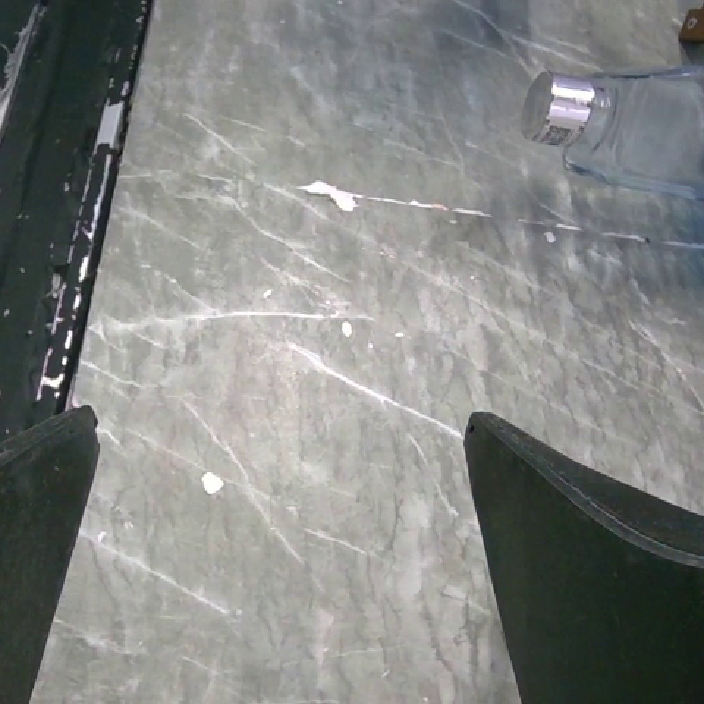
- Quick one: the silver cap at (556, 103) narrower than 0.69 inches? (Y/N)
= N
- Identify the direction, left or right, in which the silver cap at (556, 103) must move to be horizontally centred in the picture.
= left
